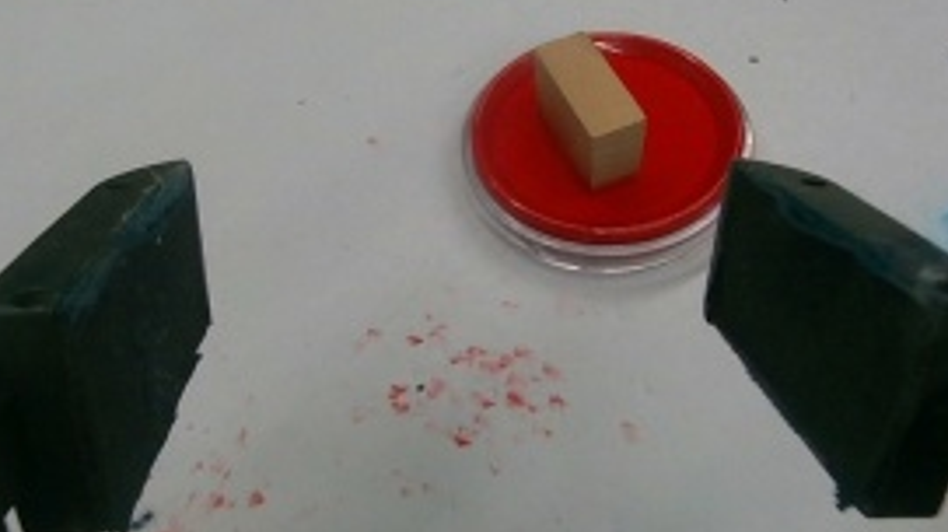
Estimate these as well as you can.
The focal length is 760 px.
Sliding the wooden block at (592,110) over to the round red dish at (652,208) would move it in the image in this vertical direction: down.
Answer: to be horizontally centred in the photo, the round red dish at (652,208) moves left.
